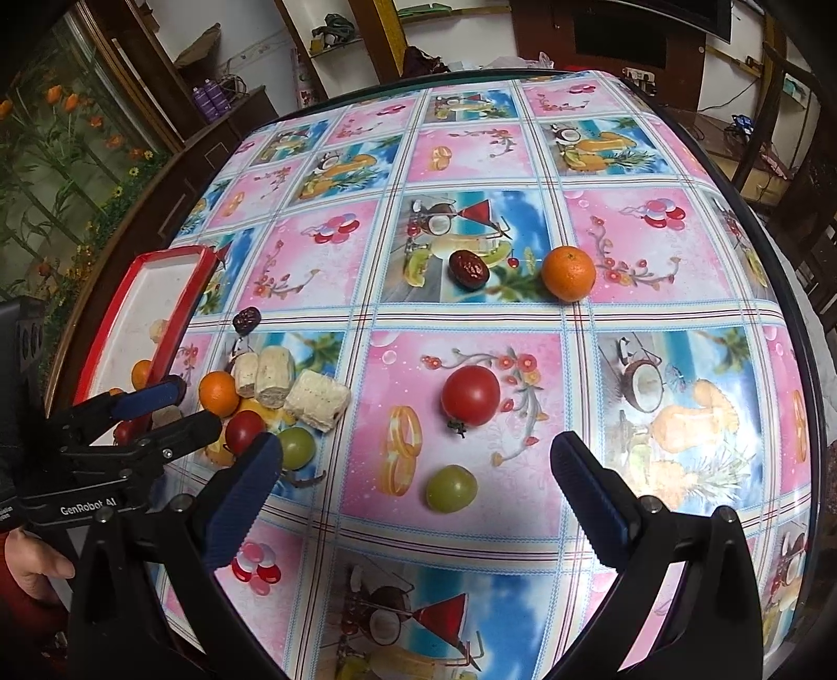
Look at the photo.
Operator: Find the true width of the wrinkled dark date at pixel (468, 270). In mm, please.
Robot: Around 22 mm.
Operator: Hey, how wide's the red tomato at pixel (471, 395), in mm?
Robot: Around 31 mm.
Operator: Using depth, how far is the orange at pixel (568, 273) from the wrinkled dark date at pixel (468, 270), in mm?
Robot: Around 64 mm.
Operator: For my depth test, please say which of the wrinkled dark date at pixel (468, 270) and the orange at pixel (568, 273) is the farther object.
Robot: The wrinkled dark date.
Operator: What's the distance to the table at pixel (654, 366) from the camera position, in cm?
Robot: Around 15.6 cm.
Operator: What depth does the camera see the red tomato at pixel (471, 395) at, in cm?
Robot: Around 15.7 cm.
